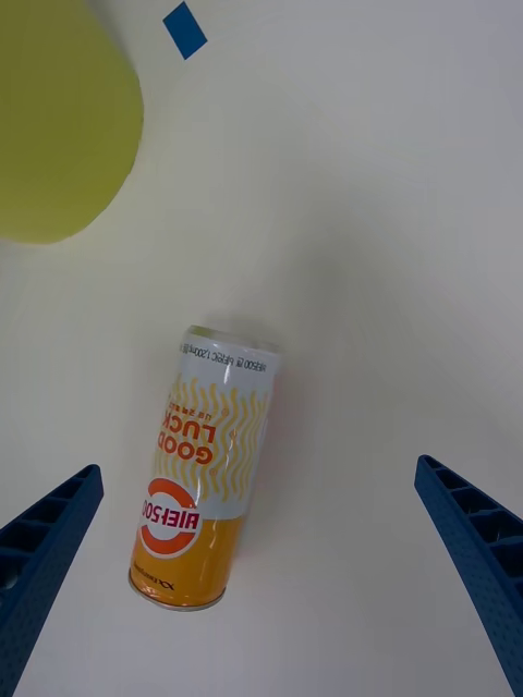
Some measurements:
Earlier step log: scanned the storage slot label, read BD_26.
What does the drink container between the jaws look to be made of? Thin metal, likely aluminum
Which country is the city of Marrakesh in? Morocco
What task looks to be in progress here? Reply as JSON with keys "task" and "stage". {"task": "pick up the drink can", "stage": "approaching with gripper open"}
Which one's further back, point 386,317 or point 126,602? Point 126,602
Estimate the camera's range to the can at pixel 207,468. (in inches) 7.9 inches
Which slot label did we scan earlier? The slot label scanned earlier was BD_26.
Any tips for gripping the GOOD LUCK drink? Close gently around the middle of its body so the thin wall doesn't dent and it doesn't roll away.
